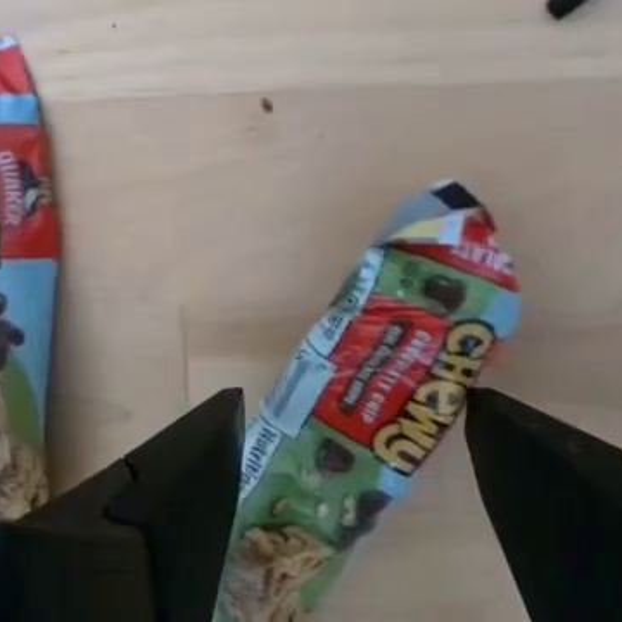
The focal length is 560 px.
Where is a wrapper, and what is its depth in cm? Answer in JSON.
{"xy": [360, 412], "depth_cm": 10.6}
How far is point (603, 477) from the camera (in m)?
0.07
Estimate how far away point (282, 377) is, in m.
0.11
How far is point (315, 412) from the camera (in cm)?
10.8
